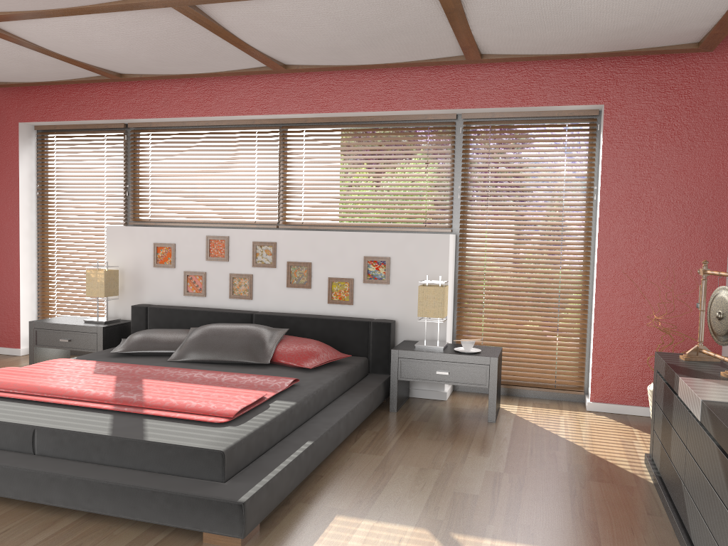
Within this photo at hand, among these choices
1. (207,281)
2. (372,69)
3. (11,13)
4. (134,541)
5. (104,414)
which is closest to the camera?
(134,541)

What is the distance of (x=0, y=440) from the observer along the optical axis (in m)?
2.80

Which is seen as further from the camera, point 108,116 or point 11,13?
point 108,116

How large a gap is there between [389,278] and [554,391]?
4.77 feet

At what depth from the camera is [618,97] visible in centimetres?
423

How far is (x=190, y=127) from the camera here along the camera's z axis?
538 cm

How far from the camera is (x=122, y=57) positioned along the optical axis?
422cm

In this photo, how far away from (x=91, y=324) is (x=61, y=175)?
1646 mm

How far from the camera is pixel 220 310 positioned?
486cm

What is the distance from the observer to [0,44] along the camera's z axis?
4.12m

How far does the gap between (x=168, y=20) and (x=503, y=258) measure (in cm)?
279

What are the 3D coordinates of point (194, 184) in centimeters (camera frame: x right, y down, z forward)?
(-144, -75, 536)

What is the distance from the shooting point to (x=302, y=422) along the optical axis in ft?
10.8

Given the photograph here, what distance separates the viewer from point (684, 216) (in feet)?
13.6

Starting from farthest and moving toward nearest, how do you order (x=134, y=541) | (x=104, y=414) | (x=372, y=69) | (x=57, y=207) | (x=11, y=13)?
(x=57, y=207)
(x=372, y=69)
(x=11, y=13)
(x=104, y=414)
(x=134, y=541)

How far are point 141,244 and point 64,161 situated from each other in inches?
52.4

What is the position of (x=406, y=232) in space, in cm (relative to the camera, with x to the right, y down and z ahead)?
(33, -32, 490)

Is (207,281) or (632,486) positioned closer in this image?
(632,486)

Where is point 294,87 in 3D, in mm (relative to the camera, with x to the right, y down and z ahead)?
(-536, -1438, 4877)

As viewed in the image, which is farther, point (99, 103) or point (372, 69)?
point (99, 103)

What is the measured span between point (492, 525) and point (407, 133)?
3087mm

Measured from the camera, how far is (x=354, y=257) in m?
4.70

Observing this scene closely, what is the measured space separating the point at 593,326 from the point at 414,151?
6.01 ft
